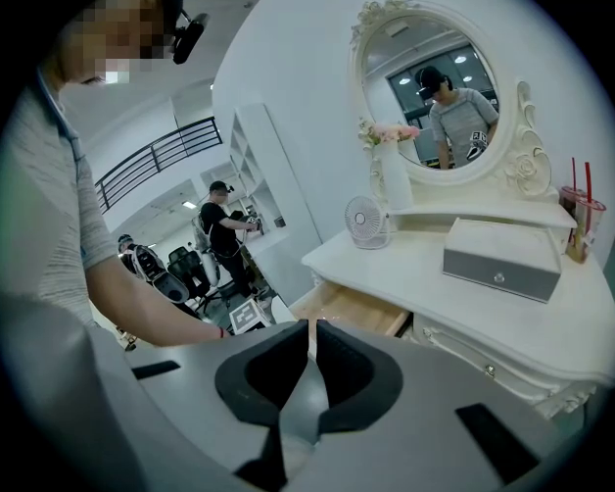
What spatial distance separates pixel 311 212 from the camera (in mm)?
1254

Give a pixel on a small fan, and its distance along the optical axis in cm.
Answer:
(364,222), 46.4 cm

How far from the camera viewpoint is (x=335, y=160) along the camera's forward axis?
745mm

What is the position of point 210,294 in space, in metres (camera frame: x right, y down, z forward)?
(-1.763, 0.870, 2.344)

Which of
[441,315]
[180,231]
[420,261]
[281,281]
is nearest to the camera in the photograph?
[441,315]

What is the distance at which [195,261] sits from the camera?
6.723 ft

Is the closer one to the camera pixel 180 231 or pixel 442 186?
pixel 442 186

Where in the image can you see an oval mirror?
(431, 88)

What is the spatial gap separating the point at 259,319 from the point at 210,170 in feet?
11.661

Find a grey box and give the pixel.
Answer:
[500, 258]

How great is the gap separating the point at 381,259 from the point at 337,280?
15.2 centimetres

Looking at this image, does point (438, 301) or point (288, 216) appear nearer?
point (438, 301)

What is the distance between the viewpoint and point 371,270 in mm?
400

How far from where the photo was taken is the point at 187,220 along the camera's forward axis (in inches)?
138.47

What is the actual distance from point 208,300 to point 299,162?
263.0 centimetres

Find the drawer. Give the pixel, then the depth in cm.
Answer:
[354, 308], 47.2 cm

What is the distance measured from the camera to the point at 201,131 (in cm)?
248.3

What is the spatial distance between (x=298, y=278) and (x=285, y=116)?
1327mm

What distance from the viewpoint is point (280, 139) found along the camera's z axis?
107.2 centimetres

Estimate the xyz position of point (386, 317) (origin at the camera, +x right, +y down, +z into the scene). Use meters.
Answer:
(0.234, 0.212, 0.385)

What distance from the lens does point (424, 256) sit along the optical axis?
1.128 ft
